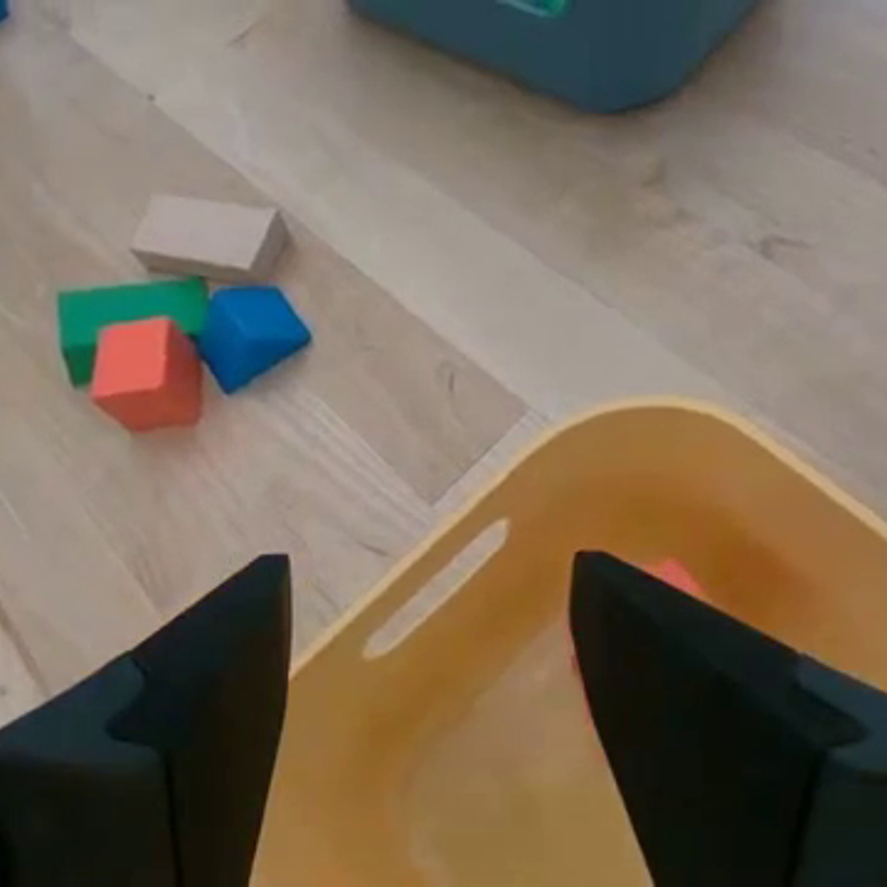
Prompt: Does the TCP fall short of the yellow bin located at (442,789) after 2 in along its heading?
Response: Yes

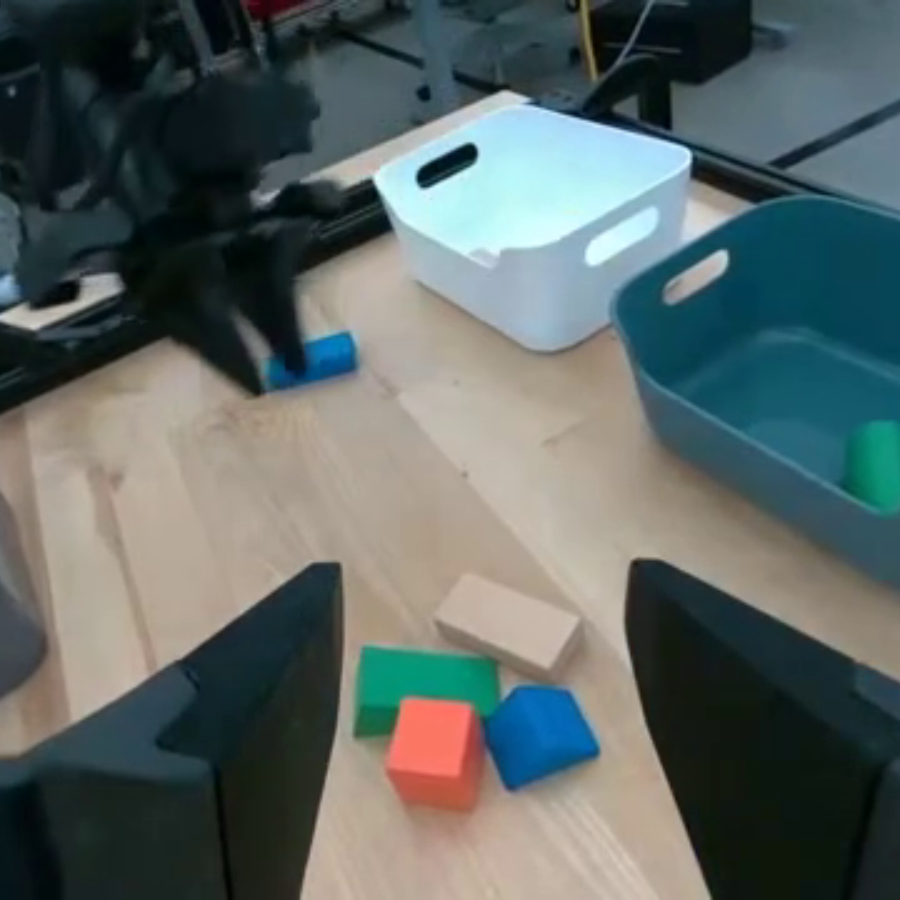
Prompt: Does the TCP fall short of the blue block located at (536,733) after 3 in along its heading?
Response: Yes

